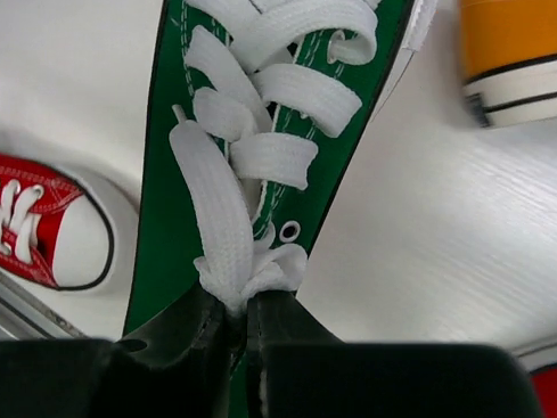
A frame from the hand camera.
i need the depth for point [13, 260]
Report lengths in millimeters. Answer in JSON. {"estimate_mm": 295}
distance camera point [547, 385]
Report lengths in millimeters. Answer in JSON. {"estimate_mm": 240}
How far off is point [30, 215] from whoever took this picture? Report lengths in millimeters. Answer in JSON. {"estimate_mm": 285}
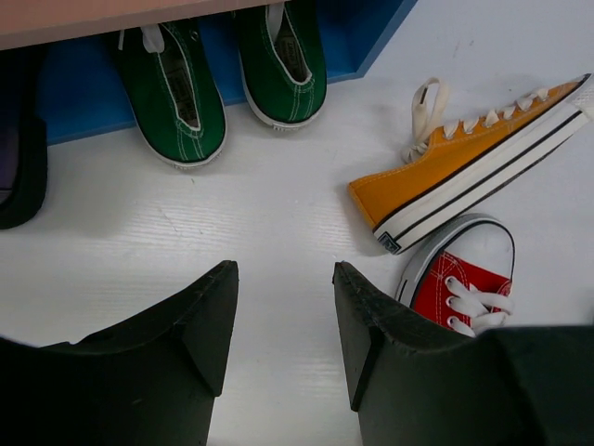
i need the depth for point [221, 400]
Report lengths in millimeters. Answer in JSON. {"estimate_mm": 302}
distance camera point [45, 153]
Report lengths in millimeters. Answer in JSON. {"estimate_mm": 277}
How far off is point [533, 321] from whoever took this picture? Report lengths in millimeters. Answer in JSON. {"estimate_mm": 351}
